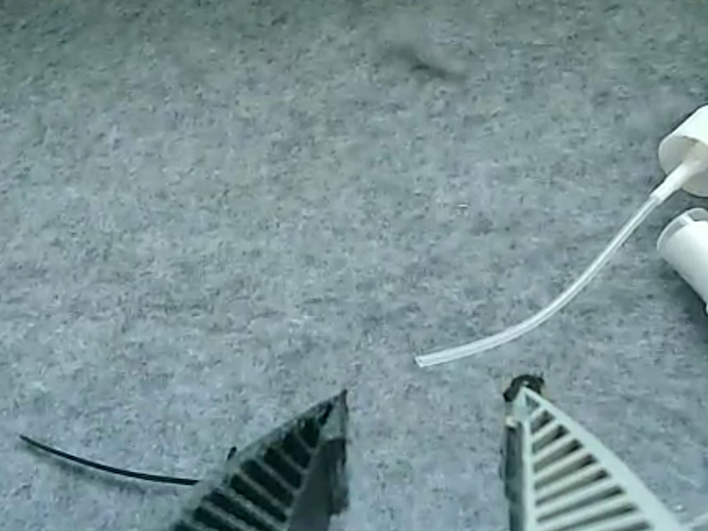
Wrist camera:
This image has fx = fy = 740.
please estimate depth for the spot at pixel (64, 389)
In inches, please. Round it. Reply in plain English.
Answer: Along the camera's viewing axis, the spot at pixel (64, 389) is 10 in out.
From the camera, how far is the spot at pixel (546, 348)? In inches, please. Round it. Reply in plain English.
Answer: The camera is separated from the spot at pixel (546, 348) by 8 in.
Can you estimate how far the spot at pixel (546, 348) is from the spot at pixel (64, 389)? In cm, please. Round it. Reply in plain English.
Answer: The spot at pixel (64, 389) and the spot at pixel (546, 348) sit about 16 cm from each other.
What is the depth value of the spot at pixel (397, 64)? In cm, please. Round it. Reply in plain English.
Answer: The distance between the lens and the spot at pixel (397, 64) is 29 cm.
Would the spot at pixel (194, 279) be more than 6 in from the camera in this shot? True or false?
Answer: true
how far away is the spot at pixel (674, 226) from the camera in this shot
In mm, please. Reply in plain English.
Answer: The spot at pixel (674, 226) appears at a camera distance of 213 mm.
